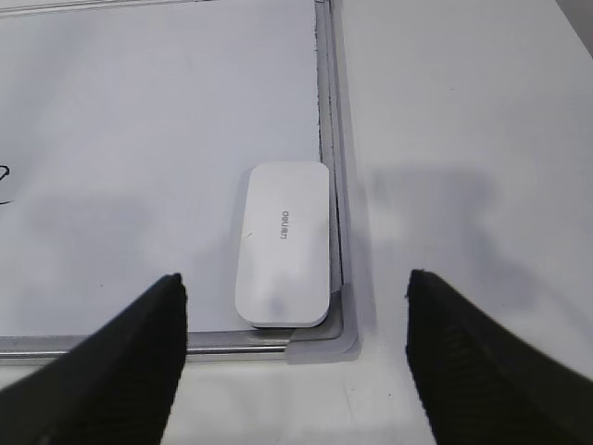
**Which one is more in the foreground, the eraser seen at [283, 245] or the spot at pixel [118, 64]?**
The eraser seen at [283, 245]

**Which one is more in the foreground, the spot at pixel [104, 94] or the spot at pixel [108, 276]?**
The spot at pixel [108, 276]

**Which one is more in the foreground, the spot at pixel [465, 198] or the spot at pixel [32, 350]?**
The spot at pixel [32, 350]

**Which one is more in the foreground, the spot at pixel [62, 324] or the spot at pixel [212, 133]?**
The spot at pixel [62, 324]

